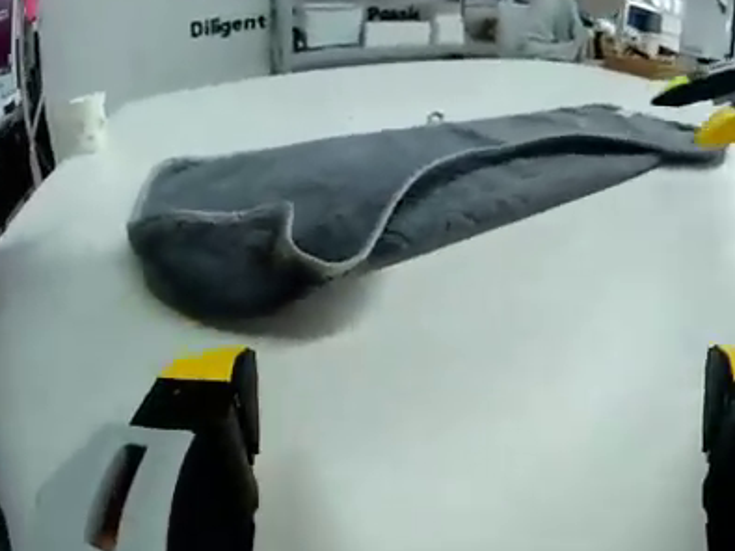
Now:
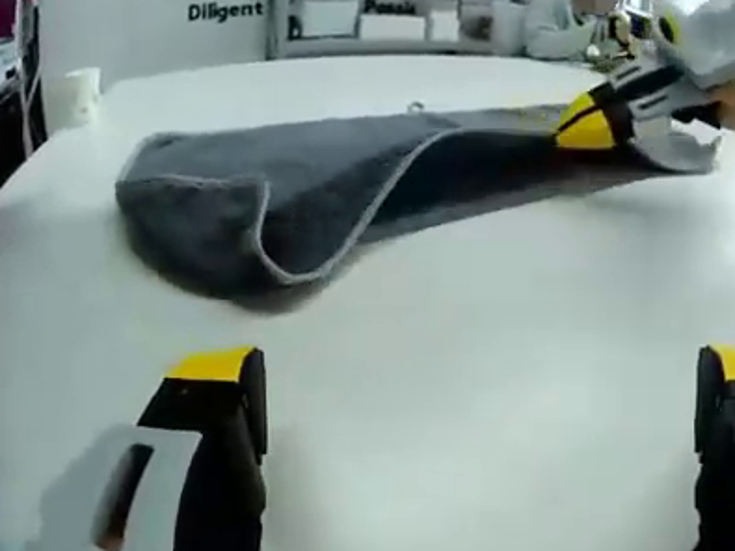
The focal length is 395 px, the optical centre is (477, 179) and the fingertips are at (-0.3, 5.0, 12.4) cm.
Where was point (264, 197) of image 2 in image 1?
[288, 223]
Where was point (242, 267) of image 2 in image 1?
[265, 298]
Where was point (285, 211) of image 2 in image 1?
[314, 241]
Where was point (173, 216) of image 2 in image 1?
[192, 250]
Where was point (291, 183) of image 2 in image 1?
[311, 208]
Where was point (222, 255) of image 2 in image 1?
[244, 288]
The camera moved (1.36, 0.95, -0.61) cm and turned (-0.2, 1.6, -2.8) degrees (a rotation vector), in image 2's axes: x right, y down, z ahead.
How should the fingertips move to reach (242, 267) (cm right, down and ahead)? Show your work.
Same point in image 1: (265, 298)
Lens distortion: too large to triangulate
Depth: about 18.6 cm
Right of the camera: about -12.9 cm
Down from the camera: about 4.8 cm
Offset = (right, down, depth) - fingertips = (-12.9, 4.8, 18.6) - (-0.3, 5.0, 12.4) = (-12.6, -0.2, 6.2) cm
Would closing now pinch that exact spot? no
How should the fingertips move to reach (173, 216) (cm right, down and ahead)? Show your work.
Same point in image 1: (192, 250)
Lens distortion: too large to triangulate
Depth: about 19.7 cm
Right of the camera: about -19.4 cm
Down from the camera: about 2.4 cm
Offset = (right, down, depth) - fingertips = (-19.4, 2.4, 19.7) - (-0.3, 5.0, 12.4) = (-19.1, -2.6, 7.3) cm
Would closing now pinch that exact spot? no
